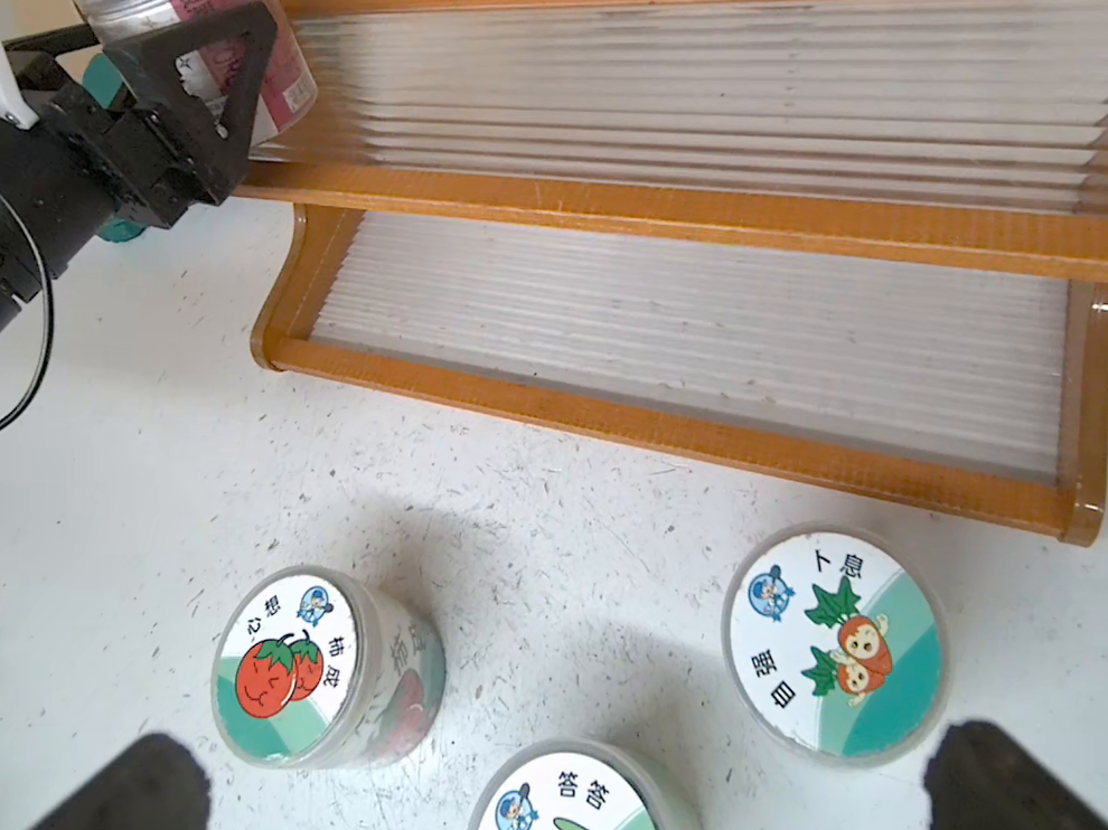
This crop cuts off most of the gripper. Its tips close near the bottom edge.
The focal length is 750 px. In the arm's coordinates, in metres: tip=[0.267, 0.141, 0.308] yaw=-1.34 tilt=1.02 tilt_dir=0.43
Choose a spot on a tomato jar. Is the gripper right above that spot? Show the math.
Tomato jar: at (327, 670)
Going straight down, the gripper lands at: (756, 809)
Gap right in the image ~ -0.177 m
Gap up in the image ~ 0.049 m
Image right, in the arm's axes = (cos(yaw), sin(yaw)) = (cos(-1.34), sin(-1.34)) = (0.229, -0.973)
Image up, in the arm's axes = (-sin(yaw), cos(yaw)) = (0.973, 0.229)
Move = gap right * image right + gap up * image up = -0.177 * (0.229, -0.973) + 0.049 * (0.973, 0.229) = (0.007, 0.183) m
Target = tip + move = (0.267, 0.141) + (0.007, 0.183) = (0.274, 0.324) m
Length of the move = sqrt(0.007**2 + 0.183**2) = 0.183 m
Lined up (within 0.02 m)? 0.183 >= 0.02, so no
